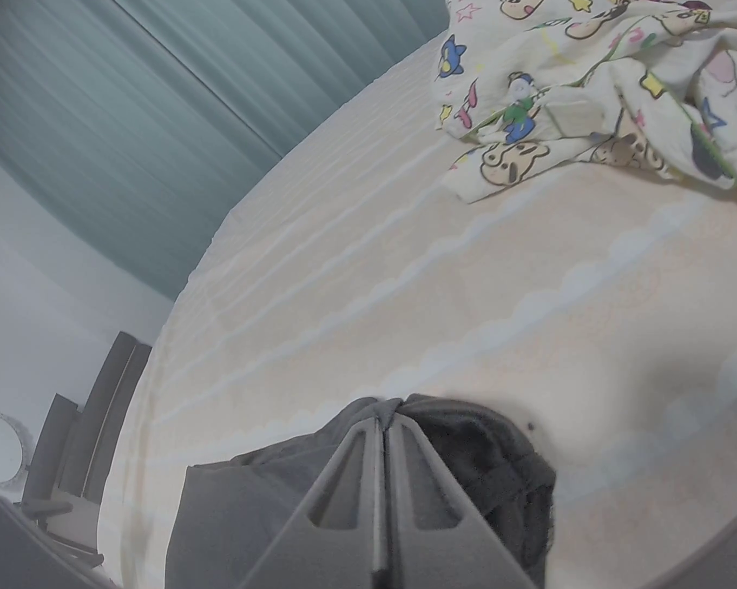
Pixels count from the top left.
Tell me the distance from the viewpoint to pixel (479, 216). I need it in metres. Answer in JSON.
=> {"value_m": 0.185}
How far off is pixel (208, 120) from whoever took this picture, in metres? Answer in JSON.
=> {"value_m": 1.215}
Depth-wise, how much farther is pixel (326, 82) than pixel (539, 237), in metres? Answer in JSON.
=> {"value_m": 1.016}
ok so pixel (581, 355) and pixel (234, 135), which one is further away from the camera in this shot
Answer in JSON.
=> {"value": "pixel (234, 135)"}
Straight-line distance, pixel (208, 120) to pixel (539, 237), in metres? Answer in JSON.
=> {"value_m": 1.691}
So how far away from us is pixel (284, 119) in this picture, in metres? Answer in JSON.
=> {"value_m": 1.272}
